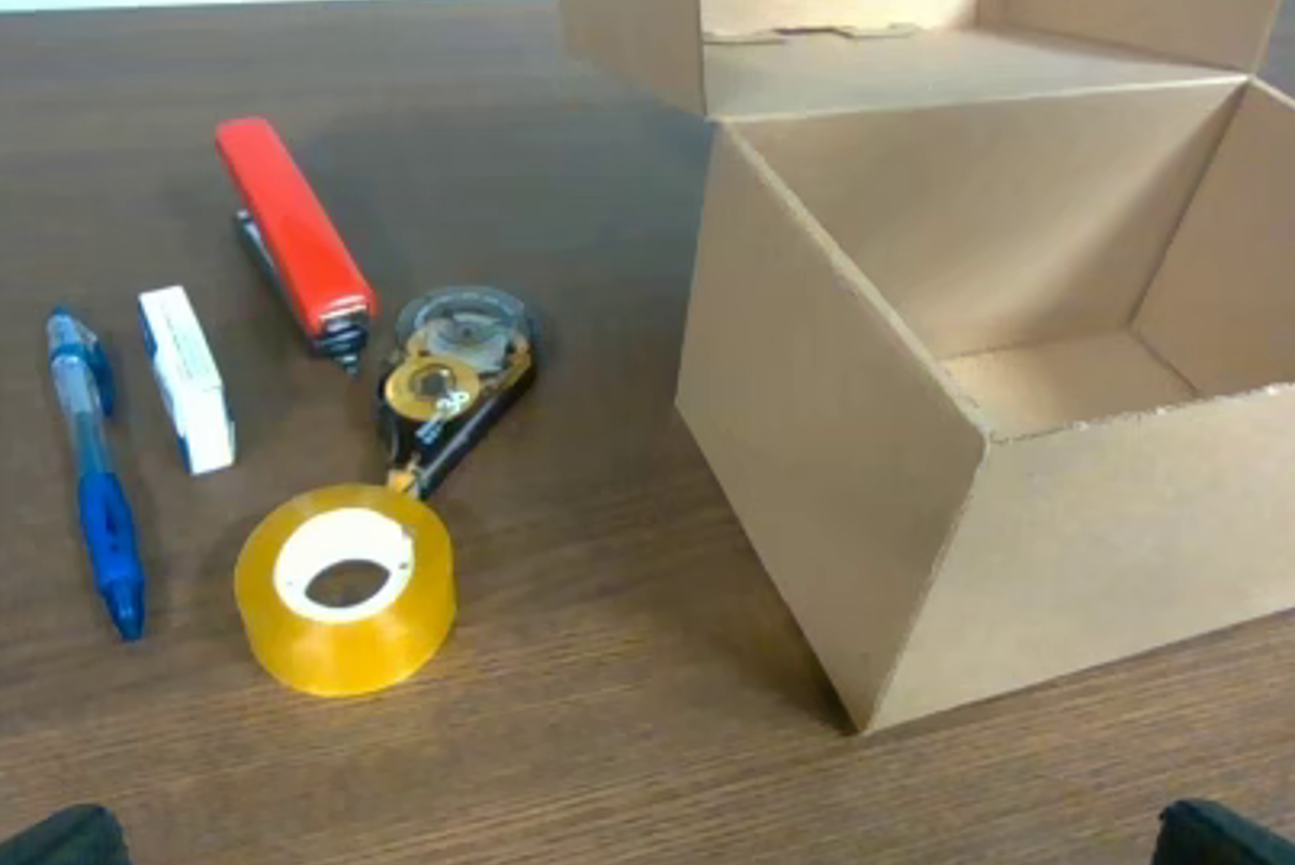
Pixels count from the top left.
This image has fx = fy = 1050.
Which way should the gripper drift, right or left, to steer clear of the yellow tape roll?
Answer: right
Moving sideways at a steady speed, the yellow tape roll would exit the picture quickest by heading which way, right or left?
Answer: left
